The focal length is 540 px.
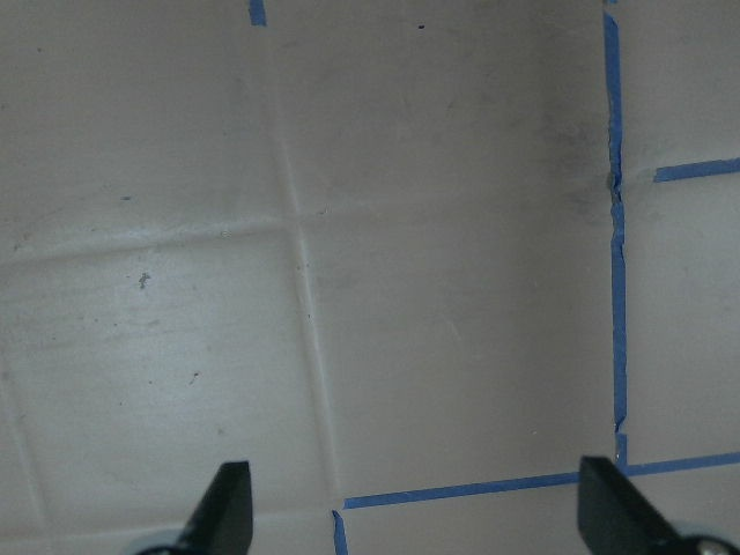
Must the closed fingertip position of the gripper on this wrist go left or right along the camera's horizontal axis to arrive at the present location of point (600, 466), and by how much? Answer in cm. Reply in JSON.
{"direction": "right", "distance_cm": 4.6}

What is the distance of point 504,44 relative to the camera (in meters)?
0.377

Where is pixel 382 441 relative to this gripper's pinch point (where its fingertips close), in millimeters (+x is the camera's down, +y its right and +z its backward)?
(76, -3, -283)

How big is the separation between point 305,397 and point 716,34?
40.4cm

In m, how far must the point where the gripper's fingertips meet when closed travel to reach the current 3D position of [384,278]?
0.260

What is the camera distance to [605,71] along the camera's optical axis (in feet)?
1.251

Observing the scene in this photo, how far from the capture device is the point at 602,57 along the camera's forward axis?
14.93 inches

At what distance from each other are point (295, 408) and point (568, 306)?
232 mm

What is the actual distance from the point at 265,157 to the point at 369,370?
0.600 ft

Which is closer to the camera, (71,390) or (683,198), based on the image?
(683,198)

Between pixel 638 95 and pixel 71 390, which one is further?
pixel 71 390

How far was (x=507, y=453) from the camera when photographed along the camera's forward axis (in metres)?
0.447

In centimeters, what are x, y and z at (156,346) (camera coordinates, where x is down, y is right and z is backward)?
(5.3, -17.0, -42.4)

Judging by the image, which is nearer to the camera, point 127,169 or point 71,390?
point 127,169

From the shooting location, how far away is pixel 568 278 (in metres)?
0.414

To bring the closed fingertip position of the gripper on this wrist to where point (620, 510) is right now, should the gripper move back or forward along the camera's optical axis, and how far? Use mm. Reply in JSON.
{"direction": "back", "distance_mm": 40}

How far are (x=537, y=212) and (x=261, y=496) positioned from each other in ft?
1.063

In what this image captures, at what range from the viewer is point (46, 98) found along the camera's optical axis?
0.383m

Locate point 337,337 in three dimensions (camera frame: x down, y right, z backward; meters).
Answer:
(0.046, -0.027, -0.424)

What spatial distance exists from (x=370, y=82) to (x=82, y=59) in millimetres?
204

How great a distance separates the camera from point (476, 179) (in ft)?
1.304

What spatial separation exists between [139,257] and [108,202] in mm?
46

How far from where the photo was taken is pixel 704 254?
410mm

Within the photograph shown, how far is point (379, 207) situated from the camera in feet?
1.318

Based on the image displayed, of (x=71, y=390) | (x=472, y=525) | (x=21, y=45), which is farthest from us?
(x=472, y=525)

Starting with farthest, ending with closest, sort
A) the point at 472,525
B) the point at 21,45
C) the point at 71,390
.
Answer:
the point at 472,525, the point at 71,390, the point at 21,45

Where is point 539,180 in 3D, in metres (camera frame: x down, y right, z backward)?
(-0.073, 0.124, -0.398)
